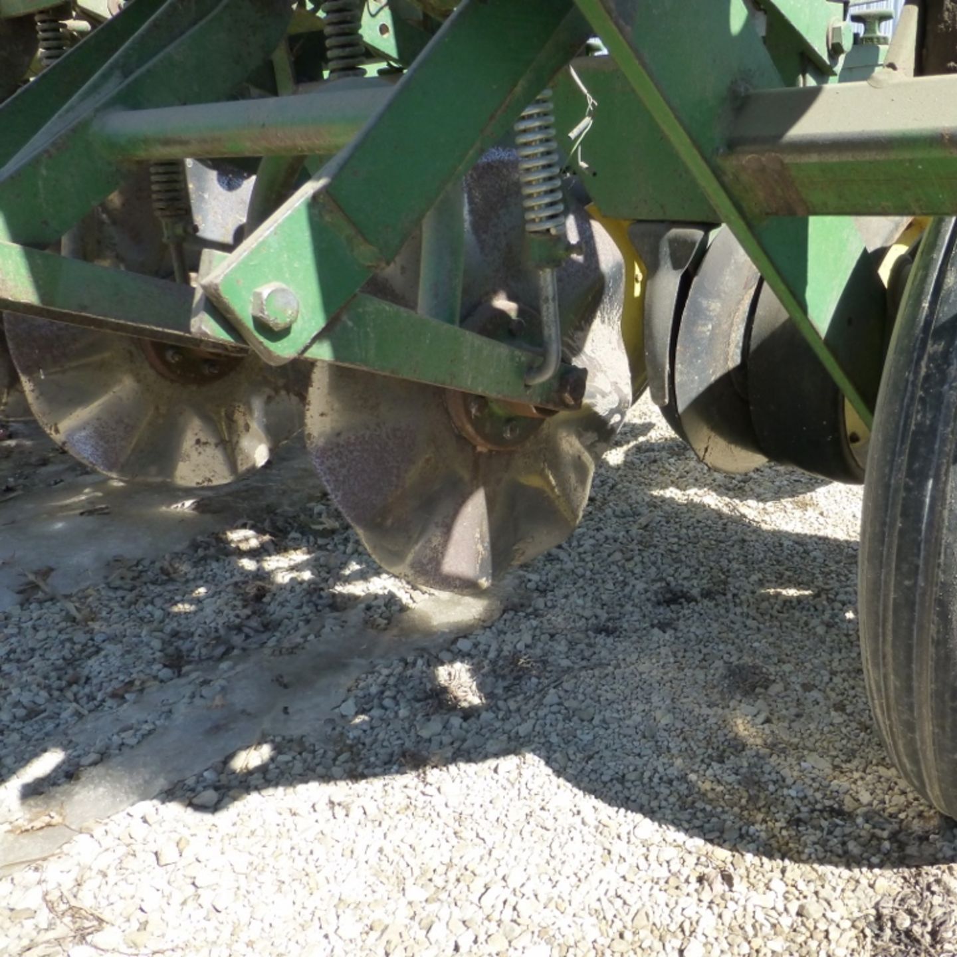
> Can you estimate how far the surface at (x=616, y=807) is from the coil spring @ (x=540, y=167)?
0.69 m
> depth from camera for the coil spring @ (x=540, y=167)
1.65 m
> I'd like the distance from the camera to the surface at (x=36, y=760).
1.96 m
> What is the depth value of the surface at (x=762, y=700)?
2.02 m
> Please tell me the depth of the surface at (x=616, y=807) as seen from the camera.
1.84 m
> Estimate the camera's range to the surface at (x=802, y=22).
1.83 m
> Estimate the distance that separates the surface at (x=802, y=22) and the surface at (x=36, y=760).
1.21 m
